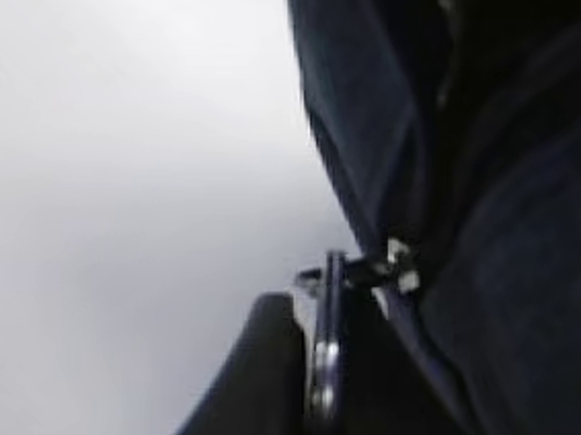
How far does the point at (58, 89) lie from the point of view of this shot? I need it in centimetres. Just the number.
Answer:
25.1
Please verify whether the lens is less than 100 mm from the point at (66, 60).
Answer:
No
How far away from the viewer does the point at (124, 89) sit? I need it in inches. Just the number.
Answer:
9.8
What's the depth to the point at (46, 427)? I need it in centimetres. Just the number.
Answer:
22.5
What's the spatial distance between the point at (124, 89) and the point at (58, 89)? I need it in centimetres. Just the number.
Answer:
1.7
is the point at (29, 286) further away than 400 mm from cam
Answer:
No
